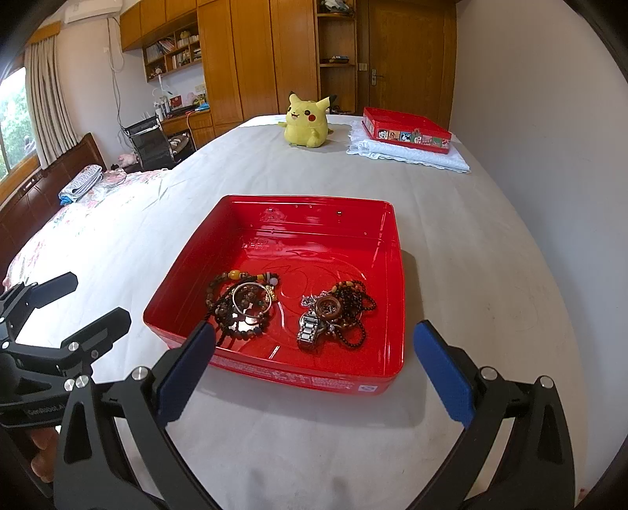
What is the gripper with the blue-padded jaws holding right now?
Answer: Nothing; its jaws are open.
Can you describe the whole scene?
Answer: An open red box holding two piles of beaded and metal jewellery sits on a pale surface in a bedroom, with black gripper parts in the foreground. Behind it are a yellow Pikachu figure and a red patterned box or lid on a folded white cloth. Wooden cabinets, a door, a desk with a chair and a curtained window fill the background.
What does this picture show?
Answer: It shows open gripper jaws in front of a red box of jewellery on a pale surface in a bedroom, with a Pikachu figure further back.
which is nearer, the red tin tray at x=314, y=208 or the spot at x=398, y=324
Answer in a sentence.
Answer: In this photo, of the red tin tray at x=314, y=208 and the spot at x=398, y=324, the one closer to the camera is the spot at x=398, y=324.
